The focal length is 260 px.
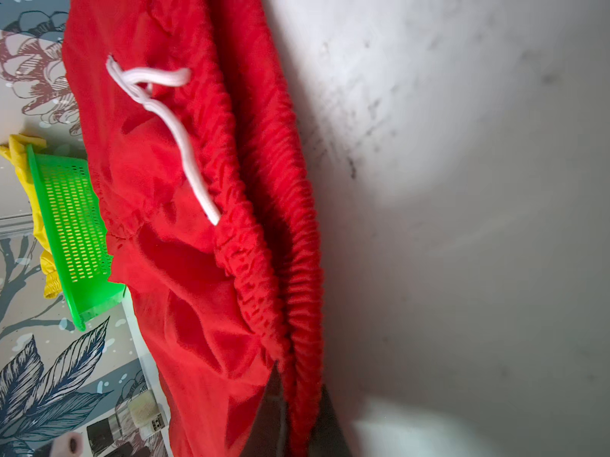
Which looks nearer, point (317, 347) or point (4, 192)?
point (317, 347)

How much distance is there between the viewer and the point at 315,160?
9.0 cm

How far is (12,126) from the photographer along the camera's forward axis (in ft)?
1.61

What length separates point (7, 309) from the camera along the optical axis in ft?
2.12

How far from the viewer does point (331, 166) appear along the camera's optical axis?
0.282 feet

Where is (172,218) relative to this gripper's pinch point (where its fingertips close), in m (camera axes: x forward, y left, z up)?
(0.037, 0.065, 0.054)

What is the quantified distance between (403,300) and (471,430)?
3.6cm

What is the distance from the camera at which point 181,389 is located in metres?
0.18

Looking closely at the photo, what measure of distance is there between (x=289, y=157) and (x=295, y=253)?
2.9cm

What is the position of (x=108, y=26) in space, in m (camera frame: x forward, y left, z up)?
(0.139, 0.111, 0.107)

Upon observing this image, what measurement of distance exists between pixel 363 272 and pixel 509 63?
6.0cm

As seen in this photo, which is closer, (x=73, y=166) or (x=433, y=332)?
(x=433, y=332)

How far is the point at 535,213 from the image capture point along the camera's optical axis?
5.3 cm

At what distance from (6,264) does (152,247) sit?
2.983ft

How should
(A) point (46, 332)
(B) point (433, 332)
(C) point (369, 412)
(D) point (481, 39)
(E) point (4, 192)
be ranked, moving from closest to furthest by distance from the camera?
(D) point (481, 39) → (B) point (433, 332) → (C) point (369, 412) → (E) point (4, 192) → (A) point (46, 332)

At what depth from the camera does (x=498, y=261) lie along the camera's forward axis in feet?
0.20

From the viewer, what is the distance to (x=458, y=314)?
0.225 feet

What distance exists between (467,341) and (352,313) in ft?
0.12

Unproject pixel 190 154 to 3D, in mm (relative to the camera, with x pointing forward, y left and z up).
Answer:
(102, 47, 28)

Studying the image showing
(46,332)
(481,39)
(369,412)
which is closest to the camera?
(481,39)

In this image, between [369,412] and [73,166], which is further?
[73,166]

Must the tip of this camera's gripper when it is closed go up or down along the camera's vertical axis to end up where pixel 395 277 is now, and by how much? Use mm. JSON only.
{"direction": "up", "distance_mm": 35}

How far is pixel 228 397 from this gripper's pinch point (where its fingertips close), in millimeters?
58

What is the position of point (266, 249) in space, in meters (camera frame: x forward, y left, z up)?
(0.087, 0.013, -0.007)

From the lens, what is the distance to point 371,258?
84mm

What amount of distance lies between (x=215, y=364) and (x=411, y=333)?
9.4 centimetres

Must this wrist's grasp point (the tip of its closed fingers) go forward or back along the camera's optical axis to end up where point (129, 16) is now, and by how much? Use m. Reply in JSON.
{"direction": "forward", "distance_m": 0.028}
